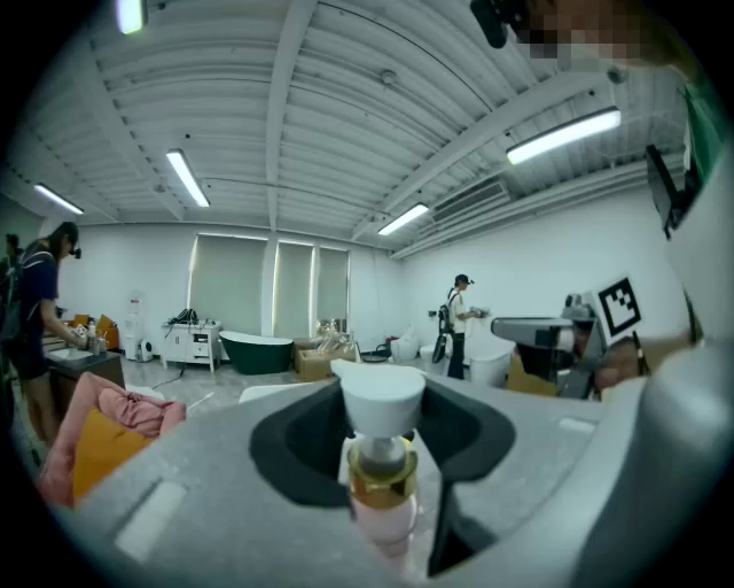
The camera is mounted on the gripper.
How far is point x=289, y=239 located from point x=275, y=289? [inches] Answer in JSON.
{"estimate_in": 48.8}
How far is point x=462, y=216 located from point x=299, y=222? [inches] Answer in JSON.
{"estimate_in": 138.1}
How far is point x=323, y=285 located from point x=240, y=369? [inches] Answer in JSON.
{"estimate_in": 100.5}
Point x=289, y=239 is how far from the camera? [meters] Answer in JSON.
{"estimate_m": 3.808}
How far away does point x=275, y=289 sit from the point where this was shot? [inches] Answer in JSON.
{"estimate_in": 142.0}
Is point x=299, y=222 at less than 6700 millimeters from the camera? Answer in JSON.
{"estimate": true}
